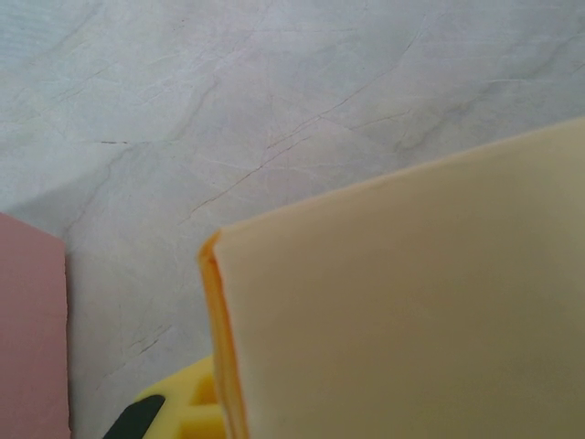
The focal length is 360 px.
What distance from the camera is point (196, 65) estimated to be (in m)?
0.205

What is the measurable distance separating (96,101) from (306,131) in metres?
0.133

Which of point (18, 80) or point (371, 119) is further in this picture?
point (18, 80)

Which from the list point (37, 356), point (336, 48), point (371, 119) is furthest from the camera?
point (336, 48)

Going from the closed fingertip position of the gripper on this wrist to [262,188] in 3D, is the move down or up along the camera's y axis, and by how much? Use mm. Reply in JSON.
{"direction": "up", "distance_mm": 50}

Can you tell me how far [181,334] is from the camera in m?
0.147

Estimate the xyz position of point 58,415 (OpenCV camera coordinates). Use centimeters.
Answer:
(-8.8, 7.5, 13.6)

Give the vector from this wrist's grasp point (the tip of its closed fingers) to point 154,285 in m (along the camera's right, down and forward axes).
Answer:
(-0.059, -0.006, 0.065)

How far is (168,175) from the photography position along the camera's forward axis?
179mm

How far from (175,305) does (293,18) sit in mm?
166

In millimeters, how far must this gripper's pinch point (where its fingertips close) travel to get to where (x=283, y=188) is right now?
85

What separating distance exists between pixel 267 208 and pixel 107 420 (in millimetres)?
107

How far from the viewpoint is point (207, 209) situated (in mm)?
166

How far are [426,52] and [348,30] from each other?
0.043m

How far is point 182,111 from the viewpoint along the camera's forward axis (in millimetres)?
194

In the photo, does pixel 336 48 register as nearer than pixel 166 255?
No

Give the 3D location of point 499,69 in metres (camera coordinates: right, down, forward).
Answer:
(0.095, -0.068, 0.160)

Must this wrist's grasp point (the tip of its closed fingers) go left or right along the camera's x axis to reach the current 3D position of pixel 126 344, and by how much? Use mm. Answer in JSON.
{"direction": "left", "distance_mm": 69}

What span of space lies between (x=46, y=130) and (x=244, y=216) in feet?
0.478

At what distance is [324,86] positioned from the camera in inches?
7.02

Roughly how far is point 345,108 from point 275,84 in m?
0.041

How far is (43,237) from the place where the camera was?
156mm

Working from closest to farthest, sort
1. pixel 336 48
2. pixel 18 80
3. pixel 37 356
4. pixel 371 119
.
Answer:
pixel 37 356 < pixel 371 119 < pixel 336 48 < pixel 18 80

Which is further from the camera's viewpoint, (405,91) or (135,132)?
(135,132)

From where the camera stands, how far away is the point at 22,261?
0.141 meters

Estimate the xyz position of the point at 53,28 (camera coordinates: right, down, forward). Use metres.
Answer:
(-0.166, -0.136, 0.252)

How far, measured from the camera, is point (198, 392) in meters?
0.064
